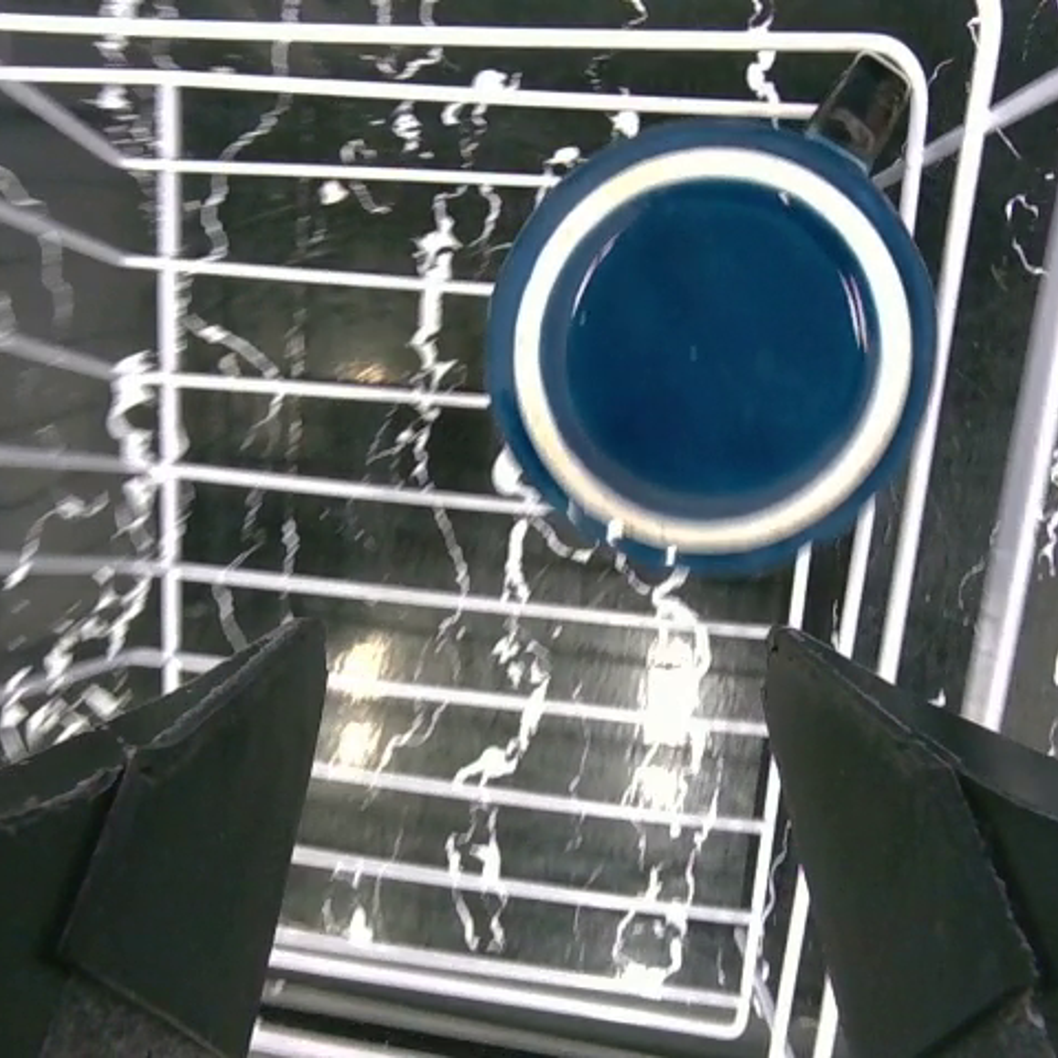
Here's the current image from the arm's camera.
A hand reaching in from which edge of the photo is less likely to knock the dark blue cup, left or right?
=> left
With pixel x increasing to the right, is the image centre's x minus the dark blue cup's x-coordinate negative or positive?
=> negative
